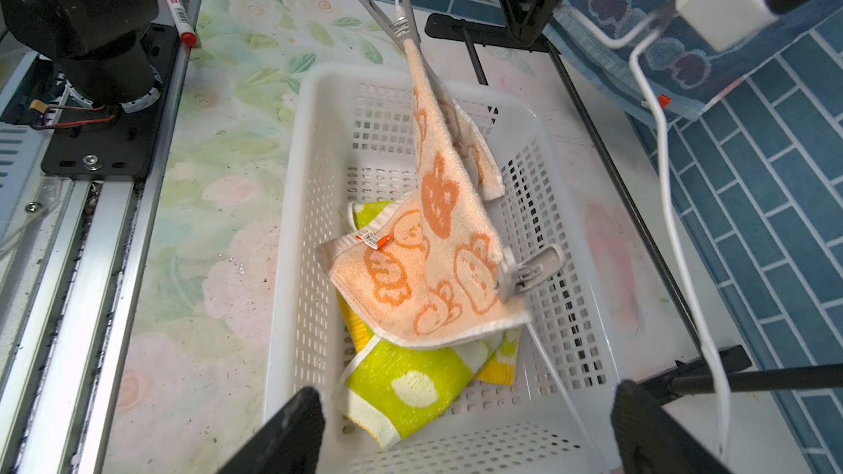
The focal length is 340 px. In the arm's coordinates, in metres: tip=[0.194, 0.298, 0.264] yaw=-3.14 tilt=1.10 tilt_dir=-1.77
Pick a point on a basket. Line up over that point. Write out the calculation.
Basket: pixel (503, 444)
Where the gripper would land: (352, 435)
Offset right in the image ≈ 0.114 m
Offset up in the image ≈ -0.005 m
Image right, in the arm's axes = (cos(yaw), sin(yaw)) = (cos(-3.14), sin(-3.14)) = (-1.000, -0.002)
Image up, in the arm's axes = (-sin(yaw), cos(yaw)) = (0.002, -1.000)
Move = offset right × image right + offset up × image up = 0.114 × (-1.000, -0.002) + (-0.005) × (0.002, -1.000) = (-0.114, 0.005) m
Goal = tip + move = (0.194, 0.298) + (-0.114, 0.005) = (0.080, 0.303) m
Distance to move = √((-0.114)² + 0.005²) = 0.114 m
Lined up before the move (within 0.02 m)? 0.114 ≥ 0.02, so no
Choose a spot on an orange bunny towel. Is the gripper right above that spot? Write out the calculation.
Orange bunny towel: pixel (421, 287)
Where the gripper would land: (352, 435)
Offset right in the image ≈ 0.034 m
Offset up in the image ≈ 0.103 m
Image right, in the arm's axes = (cos(yaw), sin(yaw)) = (cos(-3.14), sin(-3.14)) = (-1.000, -0.002)
Image up, in the arm's axes = (-sin(yaw), cos(yaw)) = (0.002, -1.000)
Move = offset right × image right + offset up × image up = 0.034 × (-1.000, -0.002) + 0.103 × (0.002, -1.000) = (-0.034, -0.103) m
Goal = tip + move = (0.194, 0.298) + (-0.034, -0.103) = (0.160, 0.195) m
Distance to move = √((-0.034)² + (-0.103)²) = 0.108 m
Lined up (within 0.02 m)? 0.108 ≥ 0.02, so no
